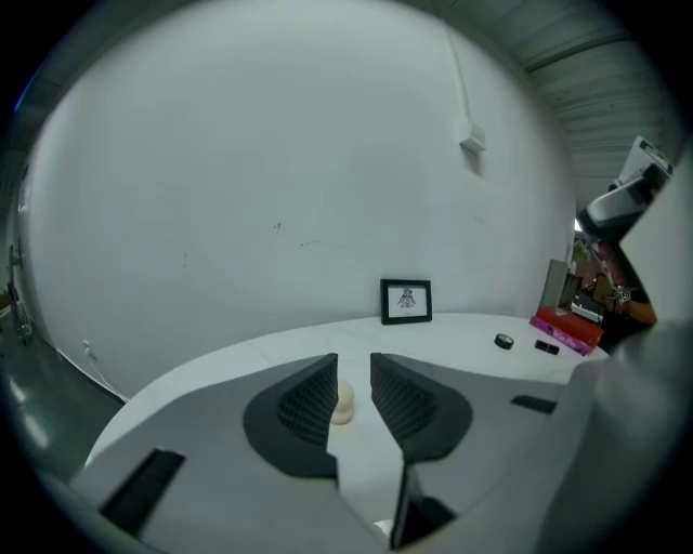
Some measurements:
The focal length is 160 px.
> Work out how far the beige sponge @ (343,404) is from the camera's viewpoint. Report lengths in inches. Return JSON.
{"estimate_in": 5.7}
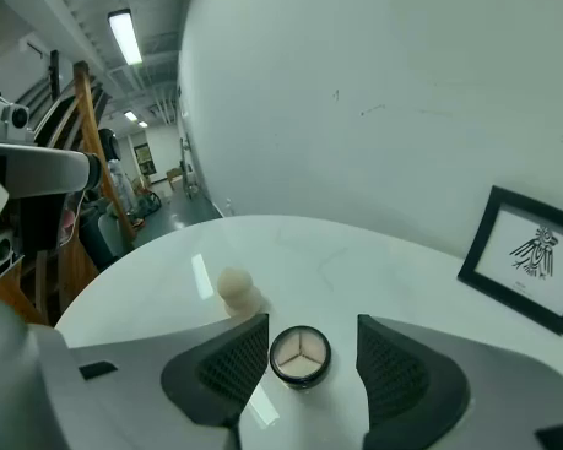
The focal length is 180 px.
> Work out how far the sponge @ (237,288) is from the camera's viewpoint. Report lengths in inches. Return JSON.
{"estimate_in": 6.5}
